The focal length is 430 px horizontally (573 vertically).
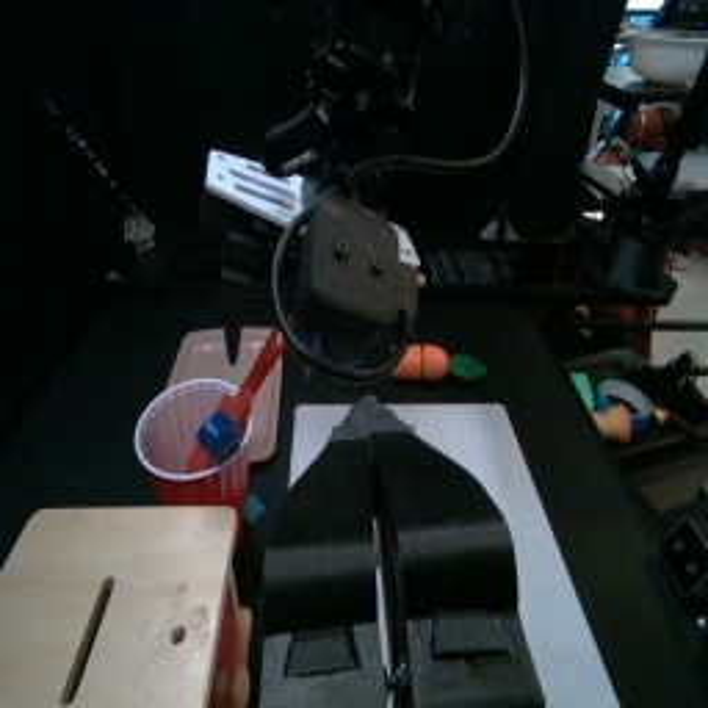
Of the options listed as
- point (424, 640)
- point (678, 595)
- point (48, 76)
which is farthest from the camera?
point (48, 76)

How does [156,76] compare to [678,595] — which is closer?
[678,595]

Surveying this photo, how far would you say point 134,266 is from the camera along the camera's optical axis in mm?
754

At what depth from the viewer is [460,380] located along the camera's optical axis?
0.551 m

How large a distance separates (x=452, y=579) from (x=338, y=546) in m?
0.022

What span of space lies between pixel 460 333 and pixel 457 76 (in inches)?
13.43

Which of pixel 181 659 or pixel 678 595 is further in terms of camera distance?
pixel 678 595

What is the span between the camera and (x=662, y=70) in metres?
0.860

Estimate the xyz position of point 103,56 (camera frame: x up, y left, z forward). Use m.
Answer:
(0.376, 0.412, 0.694)

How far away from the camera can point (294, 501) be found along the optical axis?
9.5 cm

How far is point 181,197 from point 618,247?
755 mm

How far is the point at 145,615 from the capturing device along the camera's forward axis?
262 mm

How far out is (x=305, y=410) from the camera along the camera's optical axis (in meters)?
0.518

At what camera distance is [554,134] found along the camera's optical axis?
0.749m

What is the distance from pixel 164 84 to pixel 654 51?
3.084 feet

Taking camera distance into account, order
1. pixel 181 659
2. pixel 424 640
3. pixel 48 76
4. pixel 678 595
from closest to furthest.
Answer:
pixel 424 640 → pixel 181 659 → pixel 678 595 → pixel 48 76

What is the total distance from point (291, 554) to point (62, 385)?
1.962 ft

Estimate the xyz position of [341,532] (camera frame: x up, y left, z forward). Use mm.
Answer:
(-25, 3, 84)

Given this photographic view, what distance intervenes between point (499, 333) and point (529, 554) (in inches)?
11.58

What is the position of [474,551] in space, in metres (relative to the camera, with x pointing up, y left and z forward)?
(-0.024, -0.020, 0.072)

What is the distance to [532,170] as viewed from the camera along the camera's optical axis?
0.773m

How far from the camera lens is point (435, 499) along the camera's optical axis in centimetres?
8.5
